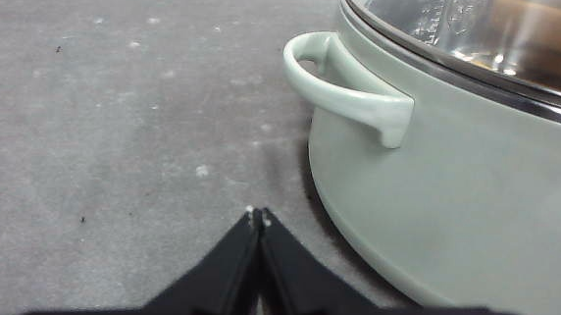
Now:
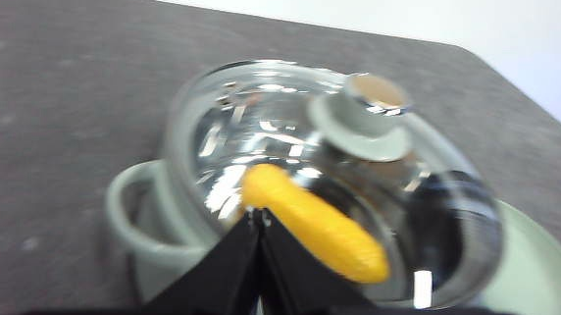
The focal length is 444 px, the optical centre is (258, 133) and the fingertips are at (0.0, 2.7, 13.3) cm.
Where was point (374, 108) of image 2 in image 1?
out of view
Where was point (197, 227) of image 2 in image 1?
[399, 75]
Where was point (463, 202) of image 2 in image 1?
out of view
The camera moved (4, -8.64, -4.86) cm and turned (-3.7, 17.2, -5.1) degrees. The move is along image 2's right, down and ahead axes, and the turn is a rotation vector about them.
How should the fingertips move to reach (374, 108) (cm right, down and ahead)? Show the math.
Match in image 1: out of view, so can't triangulate
Estimated depth ≈ 27.0 cm
Right of the camera = (x − centre x) × depth / focal length = (374 − 258) × 27.0 / 444 = 7.1 cm
Down from the camera = (y − centre y) × depth / focal length = (108 − 133) × 27.0 / 444 = -1.5 cm
From the fingertips = (right, down, depth) − fingertips = (7.1, -1.5, 27.0) − (0.0, 2.7, 13.3) = (7.1, -4.2, 13.7) cm
Would the fingertips close on that exact spot? no
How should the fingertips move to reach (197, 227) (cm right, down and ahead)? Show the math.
Match in image 1: (399, 75)
Lens distortion: small
With the camera's turn undone = (399, 75) rotated by (3.7, -17.2, 5.1) degrees = (268, 55)
Disparity in y = 55 − 227 = -172 px
Pixels from centre = 55 − 133 = -78 px
Depth = (focal length × move down − pixels from centre × move ahead) / disparity = (444 × (-8.64) − (-78) × (-4.86)) / (-172) = (-3836.16 − 379.08) / (-172) = -4215.24 / (-172) = 24.5 cm
Right of the camera = (x − centre x) × depth / focal length = (197 − 258) × 24.5 / 444 = -3.4 cm
Down from the camera = (y − centre y) × depth / focal length = (227 − 133) × 24.5 / 444 = 5.2 cm
From the fingertips = (right, down, depth) − fingertips = (-3.4, 5.2, 24.5) − (0.0, 2.7, 13.3) = (-3.4, 2.5, 11.2) cm
Would the fingertips close on that exact spot? no
